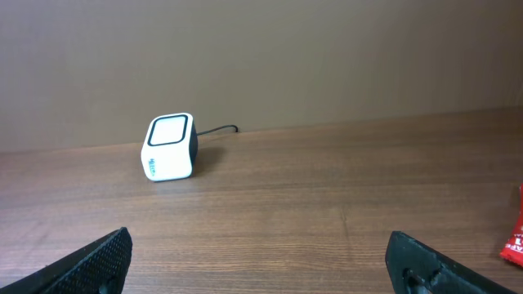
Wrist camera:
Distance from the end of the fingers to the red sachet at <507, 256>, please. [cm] 32.0 cm.
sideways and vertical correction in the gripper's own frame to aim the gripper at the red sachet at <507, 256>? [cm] Right 25.5 cm, down 14.4 cm.
